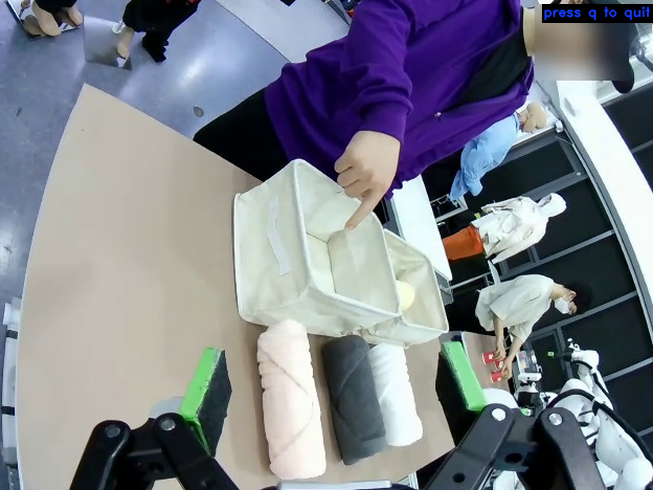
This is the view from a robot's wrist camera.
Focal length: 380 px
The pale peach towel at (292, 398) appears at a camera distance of 0.46 m.
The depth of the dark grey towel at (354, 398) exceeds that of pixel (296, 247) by 0.08 m.
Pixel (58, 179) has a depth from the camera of 0.35 m.
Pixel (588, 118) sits 3.82 m from the camera.
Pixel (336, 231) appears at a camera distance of 0.79 m.
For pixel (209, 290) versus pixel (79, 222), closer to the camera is pixel (79, 222).
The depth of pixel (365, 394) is 0.59 m.
